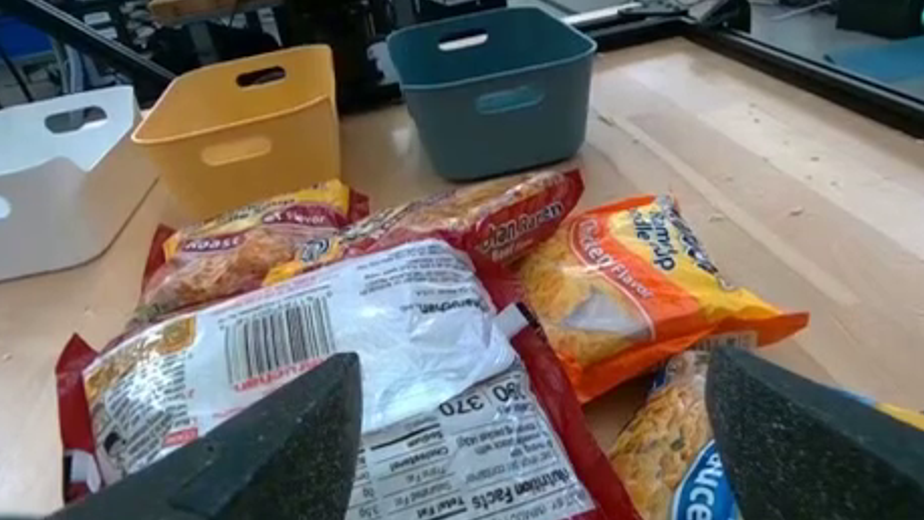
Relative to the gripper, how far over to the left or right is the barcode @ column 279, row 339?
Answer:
6.3 cm to the left to line up with the barcode @ column 279, row 339.
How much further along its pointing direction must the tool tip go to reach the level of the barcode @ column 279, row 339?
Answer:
Approximately 6.7 cm.
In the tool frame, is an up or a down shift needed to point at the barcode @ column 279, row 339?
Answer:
For pointing at the barcode @ column 279, row 339, the required vertical shift in gripper coordinates is down.
